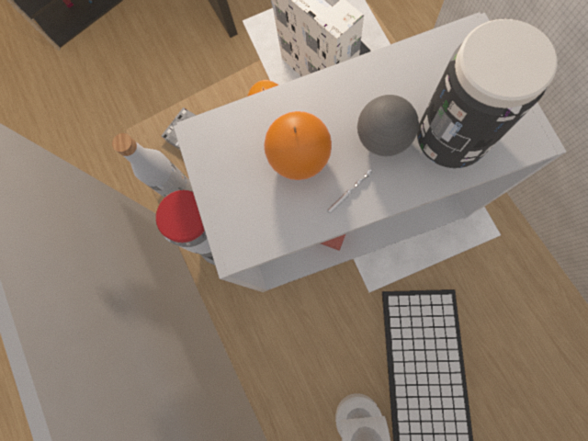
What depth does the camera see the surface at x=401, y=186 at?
17.5 inches
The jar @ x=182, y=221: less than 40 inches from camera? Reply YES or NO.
YES
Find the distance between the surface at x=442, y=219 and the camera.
28.6 inches
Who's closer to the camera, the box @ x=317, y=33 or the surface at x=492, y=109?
the surface at x=492, y=109
